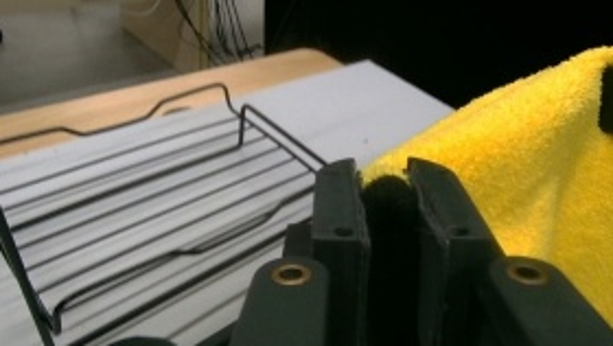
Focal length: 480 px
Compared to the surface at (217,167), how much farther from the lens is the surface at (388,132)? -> Roughly 8.3 centimetres farther from the camera.
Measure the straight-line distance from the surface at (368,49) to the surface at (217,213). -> That's roughly 131.6 centimetres.
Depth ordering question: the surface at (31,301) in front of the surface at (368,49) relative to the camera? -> yep
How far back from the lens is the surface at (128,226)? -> About 33.5 centimetres from the camera.
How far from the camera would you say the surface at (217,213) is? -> The depth is 35.7 centimetres.
